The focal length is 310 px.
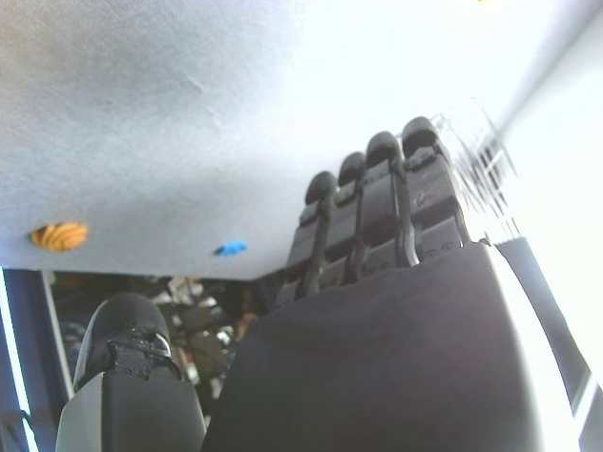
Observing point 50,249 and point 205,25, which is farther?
point 50,249

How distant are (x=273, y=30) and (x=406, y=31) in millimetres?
107

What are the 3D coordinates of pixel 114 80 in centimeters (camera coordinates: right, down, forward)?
(-10.0, -7.8, 17.9)

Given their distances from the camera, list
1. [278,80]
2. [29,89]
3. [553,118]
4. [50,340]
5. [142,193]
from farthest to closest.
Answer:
[50,340] > [553,118] > [142,193] > [278,80] > [29,89]

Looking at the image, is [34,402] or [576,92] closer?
[576,92]

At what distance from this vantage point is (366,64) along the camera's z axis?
0.246 meters

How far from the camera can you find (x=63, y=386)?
52.9cm

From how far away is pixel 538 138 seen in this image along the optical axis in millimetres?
453

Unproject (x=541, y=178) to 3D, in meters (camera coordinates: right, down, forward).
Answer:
(0.384, -0.076, 0.480)

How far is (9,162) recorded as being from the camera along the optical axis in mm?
203

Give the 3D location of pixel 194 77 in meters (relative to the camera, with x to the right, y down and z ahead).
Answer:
(-0.064, -0.089, 0.199)

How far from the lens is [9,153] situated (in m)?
0.196

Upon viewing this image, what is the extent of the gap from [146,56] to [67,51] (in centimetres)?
3.5

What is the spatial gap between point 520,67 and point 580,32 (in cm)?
6.7

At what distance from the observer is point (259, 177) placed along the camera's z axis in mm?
351

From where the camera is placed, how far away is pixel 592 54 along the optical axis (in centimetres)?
32.6

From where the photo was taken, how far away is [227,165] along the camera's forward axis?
1.001ft

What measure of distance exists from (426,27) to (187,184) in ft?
0.796

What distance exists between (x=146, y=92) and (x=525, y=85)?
0.447 meters

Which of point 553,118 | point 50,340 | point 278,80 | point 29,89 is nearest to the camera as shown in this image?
point 29,89

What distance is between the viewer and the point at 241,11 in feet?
0.565

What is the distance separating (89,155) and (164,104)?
0.220ft

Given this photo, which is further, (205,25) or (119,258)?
(119,258)
